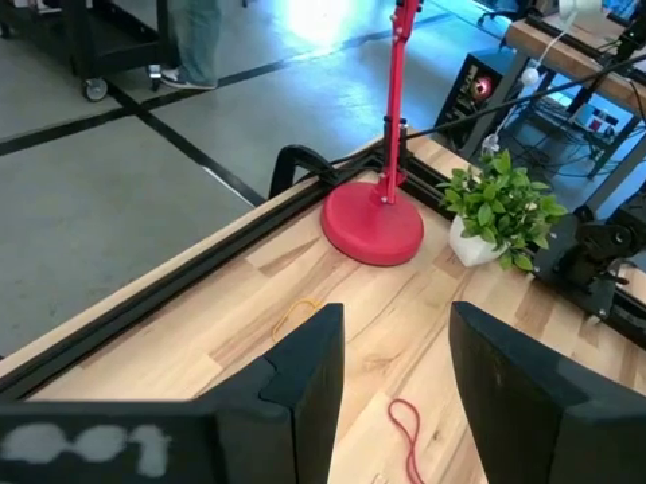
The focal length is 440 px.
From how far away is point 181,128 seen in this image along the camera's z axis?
213.4 cm

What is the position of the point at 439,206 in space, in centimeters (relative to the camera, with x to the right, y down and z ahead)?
(18.8, -5.7, 68.9)

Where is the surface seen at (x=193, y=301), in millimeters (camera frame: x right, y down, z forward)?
(-139, 65, 484)

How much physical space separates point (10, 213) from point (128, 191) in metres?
0.38

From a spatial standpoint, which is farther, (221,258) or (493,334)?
(221,258)

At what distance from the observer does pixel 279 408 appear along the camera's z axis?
5.8 centimetres

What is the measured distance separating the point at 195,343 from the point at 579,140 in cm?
306.6

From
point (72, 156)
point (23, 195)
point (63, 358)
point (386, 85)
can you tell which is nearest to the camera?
point (63, 358)

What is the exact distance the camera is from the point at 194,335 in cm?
45.7

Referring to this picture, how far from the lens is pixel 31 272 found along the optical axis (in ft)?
4.74

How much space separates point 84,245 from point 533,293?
1.47 metres

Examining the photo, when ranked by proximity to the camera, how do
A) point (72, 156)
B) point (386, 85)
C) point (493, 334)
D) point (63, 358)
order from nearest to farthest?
point (493, 334) → point (63, 358) → point (72, 156) → point (386, 85)

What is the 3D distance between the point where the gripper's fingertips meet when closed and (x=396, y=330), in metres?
0.42

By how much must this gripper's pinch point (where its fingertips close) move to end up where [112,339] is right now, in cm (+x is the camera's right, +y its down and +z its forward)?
(-22.1, 7.4, 32.7)

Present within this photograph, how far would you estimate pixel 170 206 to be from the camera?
1.77 m

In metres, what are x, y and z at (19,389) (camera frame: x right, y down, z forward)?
(-0.249, 0.122, 0.379)

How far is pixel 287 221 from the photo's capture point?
0.60m

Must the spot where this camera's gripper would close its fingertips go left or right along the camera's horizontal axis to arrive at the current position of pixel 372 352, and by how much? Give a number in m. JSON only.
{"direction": "right", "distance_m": 0.036}

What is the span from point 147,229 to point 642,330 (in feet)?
5.13

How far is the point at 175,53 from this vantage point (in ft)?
7.36

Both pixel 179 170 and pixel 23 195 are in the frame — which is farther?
pixel 179 170

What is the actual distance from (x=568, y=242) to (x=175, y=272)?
56.7cm

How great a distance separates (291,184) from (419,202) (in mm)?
208

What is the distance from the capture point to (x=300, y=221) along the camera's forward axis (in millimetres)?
610

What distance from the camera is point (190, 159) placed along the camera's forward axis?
6.546 feet

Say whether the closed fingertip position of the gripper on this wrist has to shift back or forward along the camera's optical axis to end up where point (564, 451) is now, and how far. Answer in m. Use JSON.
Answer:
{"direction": "back", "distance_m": 0.052}

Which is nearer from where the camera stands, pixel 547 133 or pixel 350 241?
pixel 350 241
